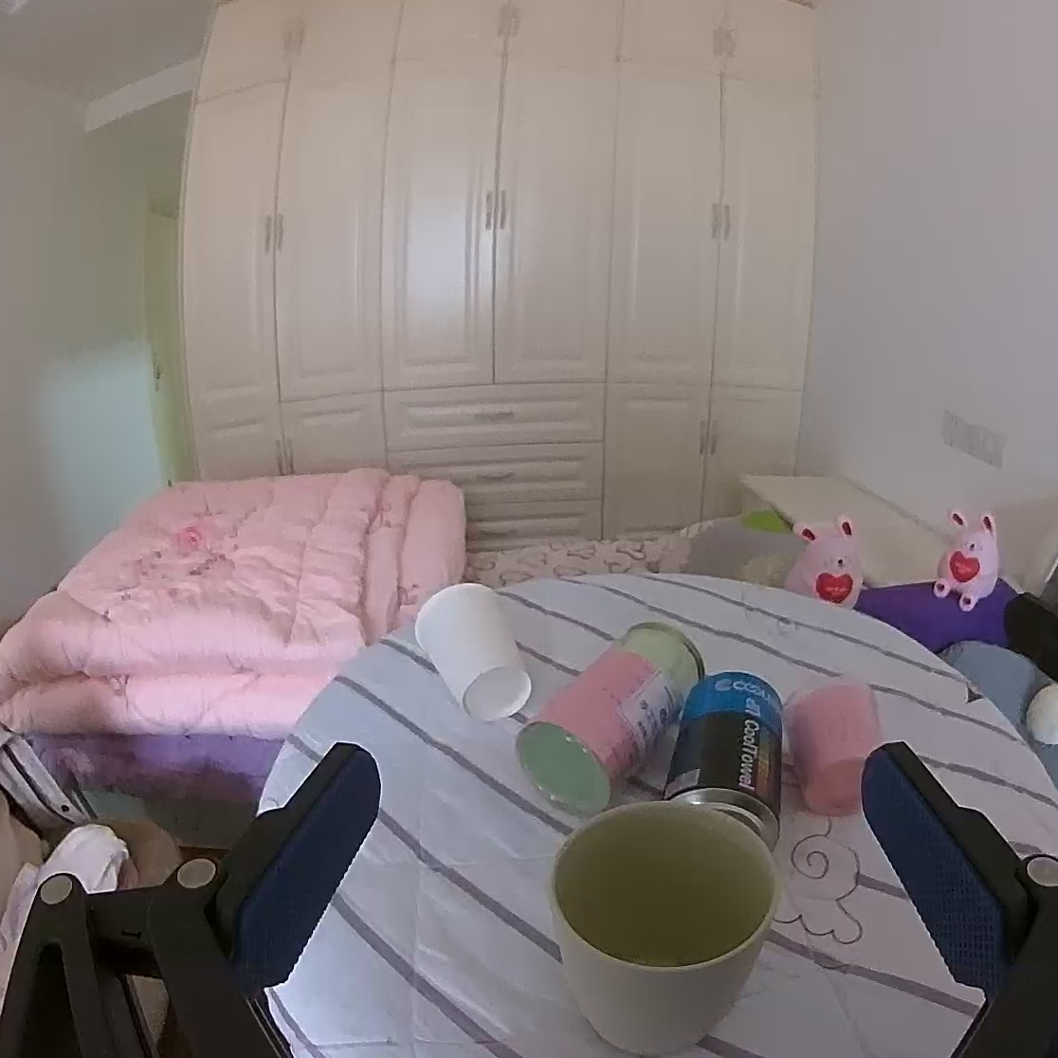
A person stands opposite the camera, facing it. Is 'reach left from the small pink cup at (833, 747)' the right advice for getting the pale green cup at (663, 913)?
A) no B) yes
A

If the pale green cup at (663, 913) started tipping sideways toward the small pink cup at (833, 747), which side of the pale green cup at (663, 913), left or right as the camera sees it, would need a brace?
A) right B) left
A

If y coordinates were measured upward from the bottom edge of the photo, which of the white paper cup at (478, 647) or the pale green cup at (663, 913) would have the larger y?
A) the pale green cup B) the white paper cup
B

Using clock directions with 12 straight ahead, is the blue can at (729, 742) nearer 3 o'clock or 9 o'clock for someone in front of the camera facing it?
A) 9 o'clock B) 3 o'clock
A

Which way should the blue can at (729, 742) slide to reach the farther side edge of the photo, left or right?
A) left B) right
A

